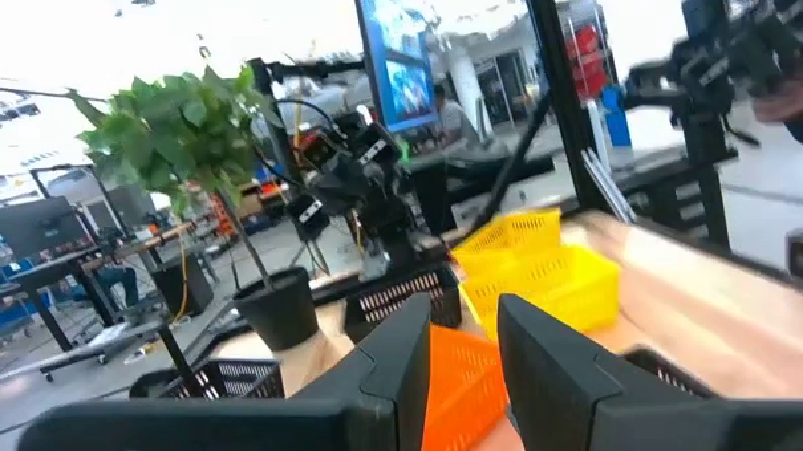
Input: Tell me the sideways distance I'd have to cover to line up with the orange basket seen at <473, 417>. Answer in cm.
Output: Right 2.9cm
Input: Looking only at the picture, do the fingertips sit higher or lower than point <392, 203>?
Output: Lower
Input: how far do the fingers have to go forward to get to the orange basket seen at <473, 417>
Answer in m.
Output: 0.196m
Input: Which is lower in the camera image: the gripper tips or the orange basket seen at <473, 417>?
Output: The orange basket seen at <473, 417>
